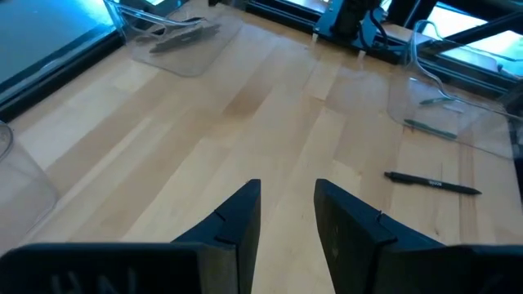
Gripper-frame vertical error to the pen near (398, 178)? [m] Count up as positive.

-0.116

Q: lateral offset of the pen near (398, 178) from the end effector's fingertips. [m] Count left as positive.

-0.185

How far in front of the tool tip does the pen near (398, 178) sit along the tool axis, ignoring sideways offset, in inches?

9.9

